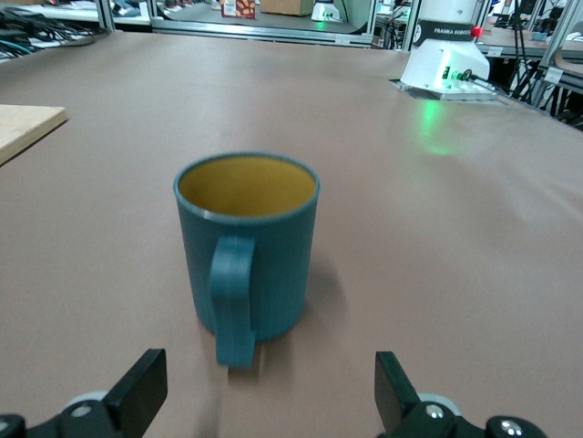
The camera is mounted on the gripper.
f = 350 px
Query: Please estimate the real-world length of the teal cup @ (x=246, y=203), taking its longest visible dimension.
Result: 11.9 centimeters
